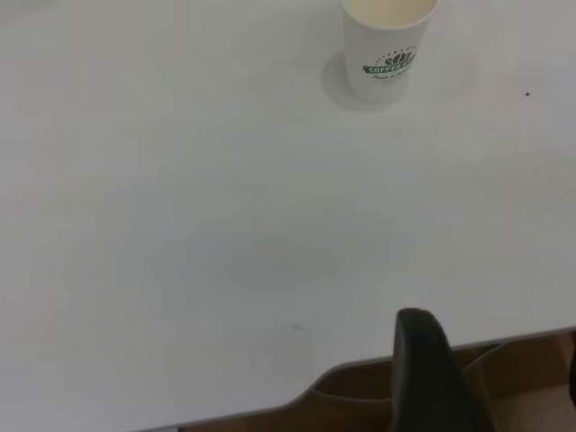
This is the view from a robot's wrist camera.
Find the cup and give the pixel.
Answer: x=389, y=48
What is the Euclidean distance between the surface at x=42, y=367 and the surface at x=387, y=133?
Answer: 15.2 inches
